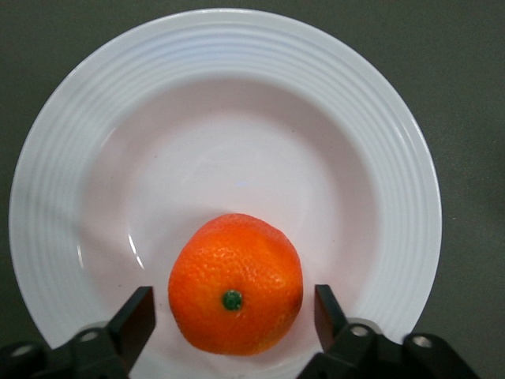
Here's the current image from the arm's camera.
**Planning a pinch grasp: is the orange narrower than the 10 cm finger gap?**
Yes

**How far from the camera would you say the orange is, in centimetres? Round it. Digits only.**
13

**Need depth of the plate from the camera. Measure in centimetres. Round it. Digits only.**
15

